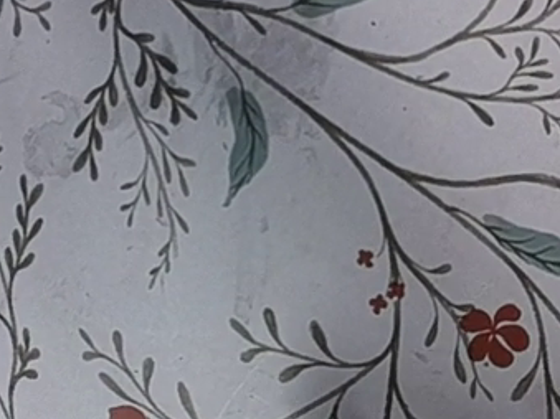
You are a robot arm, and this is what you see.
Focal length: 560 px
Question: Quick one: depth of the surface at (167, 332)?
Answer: 13.1 centimeters

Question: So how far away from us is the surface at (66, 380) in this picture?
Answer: 13.7 centimeters

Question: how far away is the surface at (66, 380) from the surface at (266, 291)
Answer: 6.0 centimeters

